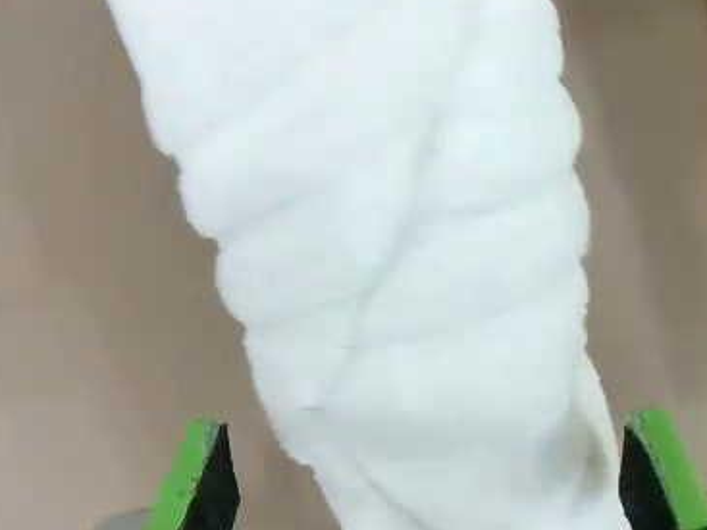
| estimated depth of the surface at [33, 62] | 166 mm |
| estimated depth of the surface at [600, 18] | 186 mm |
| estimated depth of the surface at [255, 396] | 205 mm |
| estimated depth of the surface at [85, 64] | 168 mm |
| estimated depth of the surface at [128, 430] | 202 mm |
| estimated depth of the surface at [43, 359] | 191 mm |
